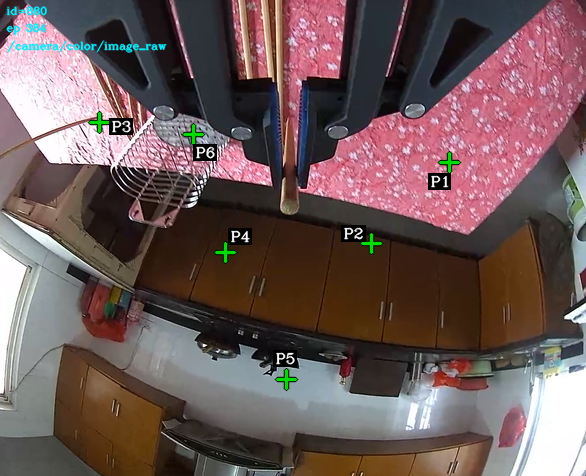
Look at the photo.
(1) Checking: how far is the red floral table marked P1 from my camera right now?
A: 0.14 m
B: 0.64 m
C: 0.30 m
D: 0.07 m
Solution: C
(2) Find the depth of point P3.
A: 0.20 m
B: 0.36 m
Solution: B
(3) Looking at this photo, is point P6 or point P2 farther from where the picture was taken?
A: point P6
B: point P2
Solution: B
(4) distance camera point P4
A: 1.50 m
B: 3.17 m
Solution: A
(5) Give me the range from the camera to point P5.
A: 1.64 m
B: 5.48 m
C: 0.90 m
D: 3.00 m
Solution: A
